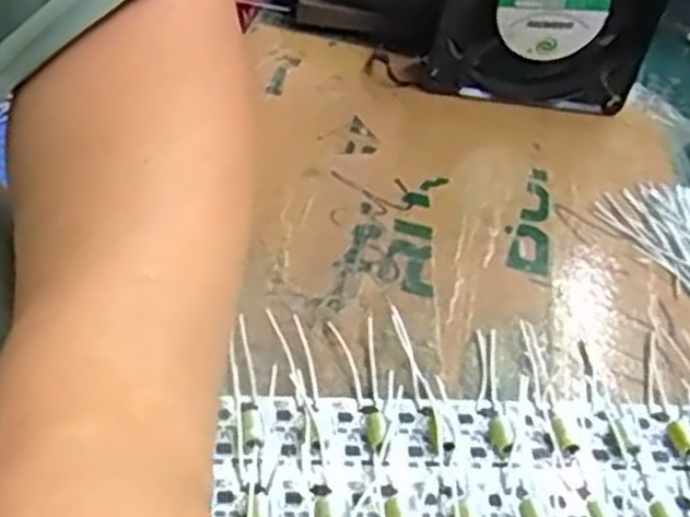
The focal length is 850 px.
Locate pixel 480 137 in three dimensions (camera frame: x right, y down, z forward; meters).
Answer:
(0.076, -0.070, 0.498)

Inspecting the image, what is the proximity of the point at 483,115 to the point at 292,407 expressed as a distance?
0.268m

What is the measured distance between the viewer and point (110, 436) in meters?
0.187

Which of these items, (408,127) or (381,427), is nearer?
(381,427)

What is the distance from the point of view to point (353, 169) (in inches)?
17.39

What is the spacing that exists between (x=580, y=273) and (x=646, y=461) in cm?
10.7

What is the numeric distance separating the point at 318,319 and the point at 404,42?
26.6 cm

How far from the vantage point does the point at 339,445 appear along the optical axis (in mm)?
303

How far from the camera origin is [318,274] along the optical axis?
374 mm

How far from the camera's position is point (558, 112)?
1.736 feet

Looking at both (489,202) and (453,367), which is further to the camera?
(489,202)

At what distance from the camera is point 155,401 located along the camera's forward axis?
0.201 m

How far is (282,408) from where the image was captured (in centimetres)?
30.9

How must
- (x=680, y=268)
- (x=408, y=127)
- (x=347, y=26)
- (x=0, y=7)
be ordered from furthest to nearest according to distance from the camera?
(x=347, y=26) > (x=408, y=127) > (x=680, y=268) > (x=0, y=7)

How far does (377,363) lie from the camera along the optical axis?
33.8 centimetres

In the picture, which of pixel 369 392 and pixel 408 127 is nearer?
pixel 369 392

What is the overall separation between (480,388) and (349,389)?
0.051 meters

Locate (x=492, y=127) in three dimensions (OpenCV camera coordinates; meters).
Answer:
(0.085, -0.077, 0.509)

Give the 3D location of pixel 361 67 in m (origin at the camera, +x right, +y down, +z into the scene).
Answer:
(0.009, -0.120, 0.533)

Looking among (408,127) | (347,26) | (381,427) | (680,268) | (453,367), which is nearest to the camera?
(381,427)

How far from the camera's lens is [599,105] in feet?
1.737

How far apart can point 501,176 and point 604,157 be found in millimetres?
68

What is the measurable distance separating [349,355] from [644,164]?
0.246 meters
